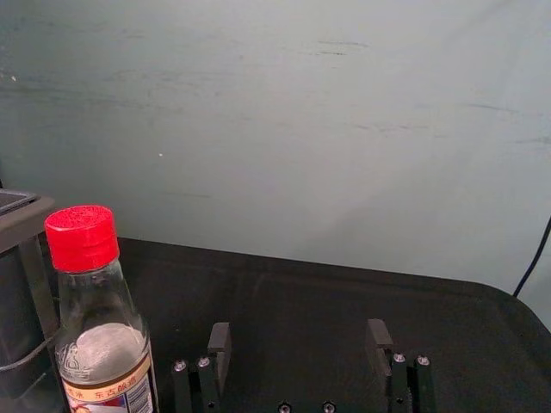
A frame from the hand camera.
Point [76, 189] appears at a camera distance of 820 millimeters.
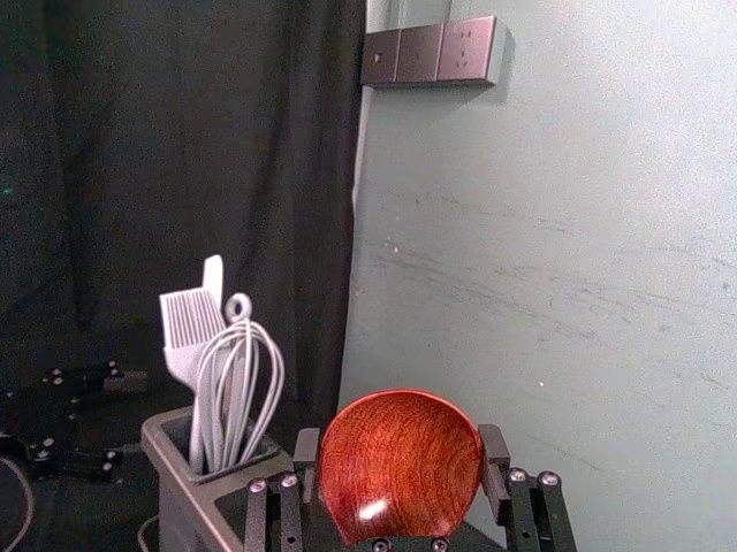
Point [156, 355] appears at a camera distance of 709 millimeters.
